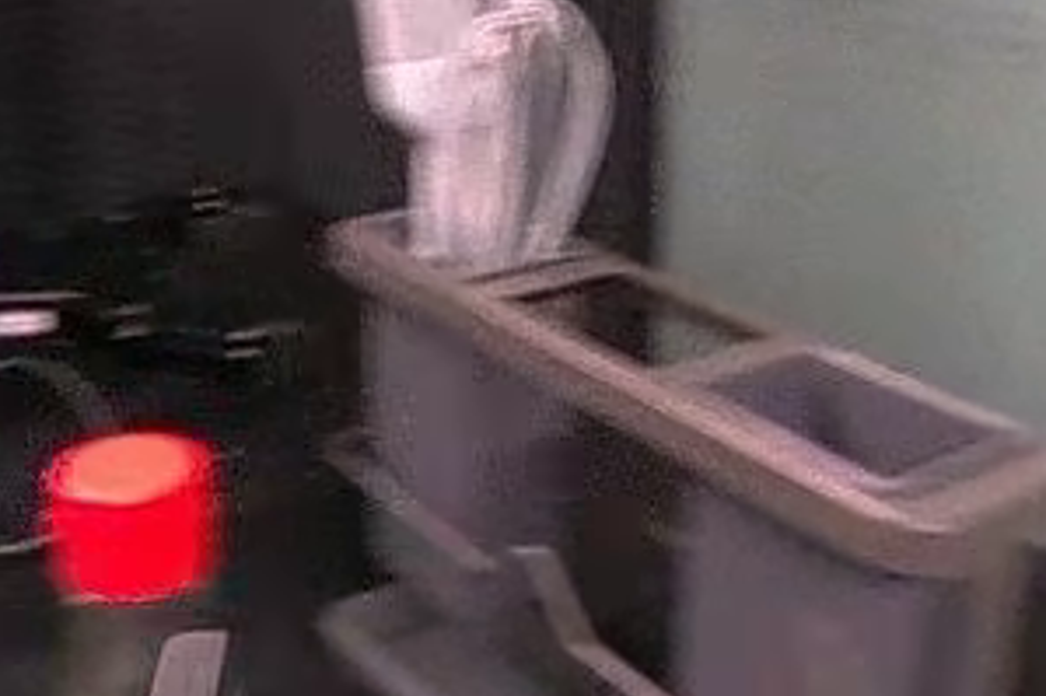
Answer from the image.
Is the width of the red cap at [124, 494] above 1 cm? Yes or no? yes
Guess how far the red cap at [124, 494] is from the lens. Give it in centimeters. 26.1 cm
